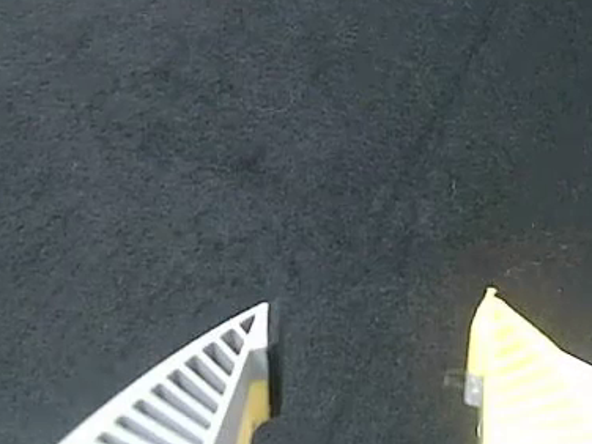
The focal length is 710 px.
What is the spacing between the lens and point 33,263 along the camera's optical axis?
232mm

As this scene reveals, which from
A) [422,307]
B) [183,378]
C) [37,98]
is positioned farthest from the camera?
[37,98]

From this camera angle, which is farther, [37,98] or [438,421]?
[37,98]

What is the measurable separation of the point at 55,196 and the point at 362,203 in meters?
0.11

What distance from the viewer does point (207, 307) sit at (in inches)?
8.96

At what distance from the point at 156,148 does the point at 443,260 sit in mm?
110

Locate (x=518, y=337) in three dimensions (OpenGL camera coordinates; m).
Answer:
(0.037, -0.019, -0.118)

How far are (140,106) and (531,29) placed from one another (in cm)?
17.2

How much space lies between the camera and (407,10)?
1.025ft

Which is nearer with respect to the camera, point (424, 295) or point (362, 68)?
point (424, 295)

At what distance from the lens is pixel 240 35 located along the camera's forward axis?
0.30 meters

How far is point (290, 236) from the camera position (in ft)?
0.80

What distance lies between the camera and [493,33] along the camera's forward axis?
1.010ft

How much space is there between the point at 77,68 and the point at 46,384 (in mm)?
127

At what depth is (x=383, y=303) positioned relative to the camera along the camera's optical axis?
23.3cm

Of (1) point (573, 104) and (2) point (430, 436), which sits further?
(1) point (573, 104)

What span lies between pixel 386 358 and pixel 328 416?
0.085ft

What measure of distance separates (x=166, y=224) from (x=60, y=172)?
43 millimetres

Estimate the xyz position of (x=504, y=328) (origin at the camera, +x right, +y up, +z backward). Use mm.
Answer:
(35, -18, -121)

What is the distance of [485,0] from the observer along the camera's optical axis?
1.049 ft

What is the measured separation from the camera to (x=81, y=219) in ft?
0.80

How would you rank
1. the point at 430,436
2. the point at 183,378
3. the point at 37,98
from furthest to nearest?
the point at 37,98, the point at 430,436, the point at 183,378

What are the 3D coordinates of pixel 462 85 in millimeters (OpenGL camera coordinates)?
(68, 56, -289)
